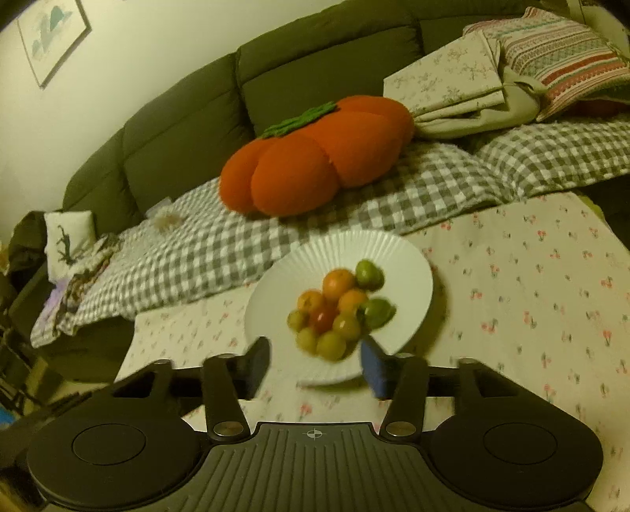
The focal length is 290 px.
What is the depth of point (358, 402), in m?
0.24
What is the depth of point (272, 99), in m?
0.79
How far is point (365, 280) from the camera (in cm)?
32.0
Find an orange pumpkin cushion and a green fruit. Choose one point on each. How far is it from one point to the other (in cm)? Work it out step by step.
Orange pumpkin cushion: at (289, 175), depth ≈ 38.0 cm
Green fruit: at (331, 345), depth ≈ 25.9 cm
Gap across the image ≈ 20.3 cm
Depth gap = 38.0 - 25.9 = 12.1 cm
Straight-line distance = sqrt(gap across the image^2 + depth gap^2) = sqrt(20.3^2 + 12.1^2) = 23.6 cm
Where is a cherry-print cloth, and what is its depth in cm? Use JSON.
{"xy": [532, 279], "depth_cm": 25.1}
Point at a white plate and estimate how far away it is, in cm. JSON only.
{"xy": [302, 269], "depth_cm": 37.8}
